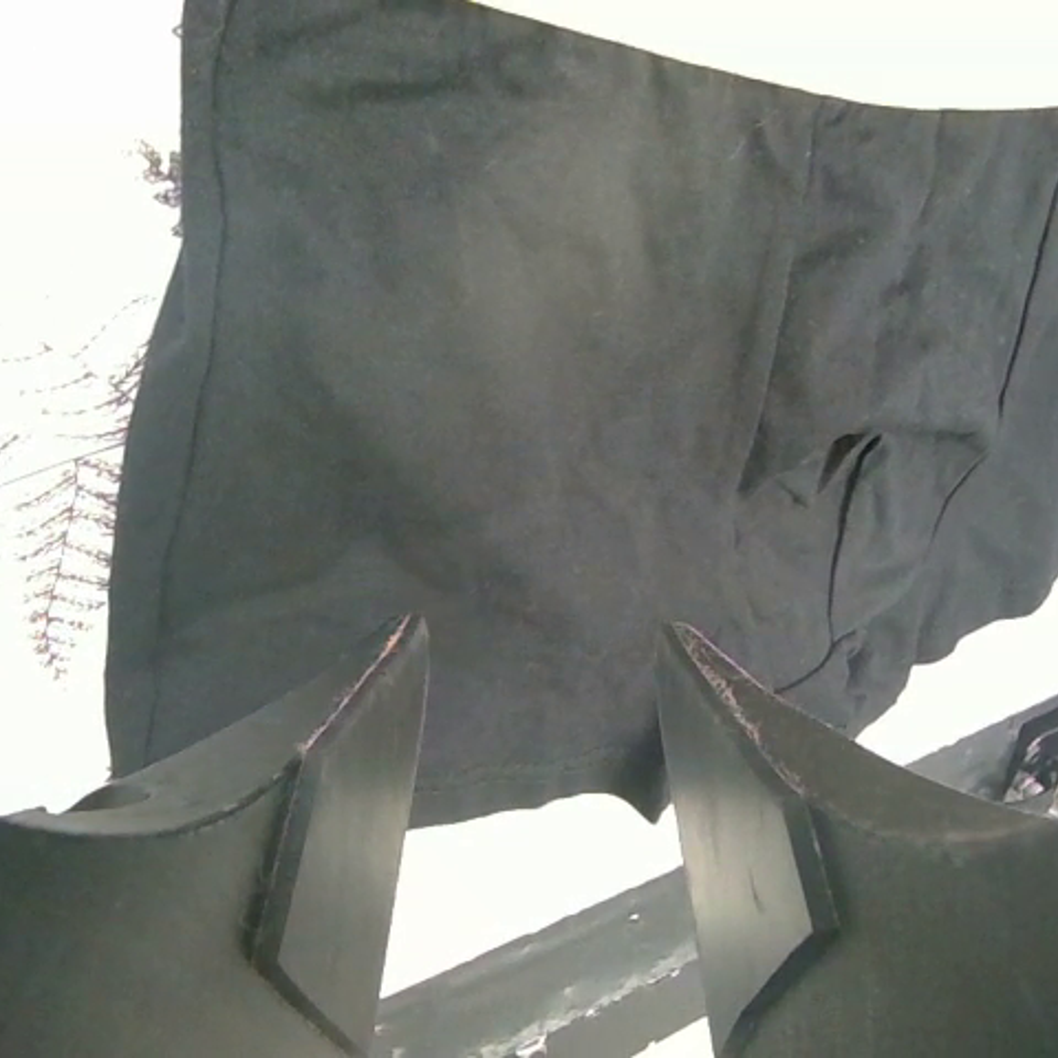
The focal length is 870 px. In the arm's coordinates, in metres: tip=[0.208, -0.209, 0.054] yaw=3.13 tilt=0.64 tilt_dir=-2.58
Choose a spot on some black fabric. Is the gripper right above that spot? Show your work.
Black fabric: pixel (567, 342)
Where the gripper would land: (442, 542)
Error right in the picture: about 0.028 m
Error up in the picture: about 0.038 m
Picture right, in the arm's axes = (cos(yaw), sin(yaw)) = (cos(3.13), sin(3.13)) = (-1.000, 0.012)
Picture up, in the arm's axes = (-sin(yaw), cos(yaw)) = (-0.012, -1.000)
Move = error right * picture right + error up * picture up = 0.028 * (-1.000, 0.012) + 0.038 * (-0.012, -1.000) = (-0.028, -0.038) m
New position = tip + move = (0.208, -0.209) + (-0.028, -0.038) = (0.180, -0.247) m
Length of the move = sqrt((-0.028)^2 + (-0.038)^2) = 0.047 m
Lined up (within 0.02 m)? 0.047 >= 0.02, so no
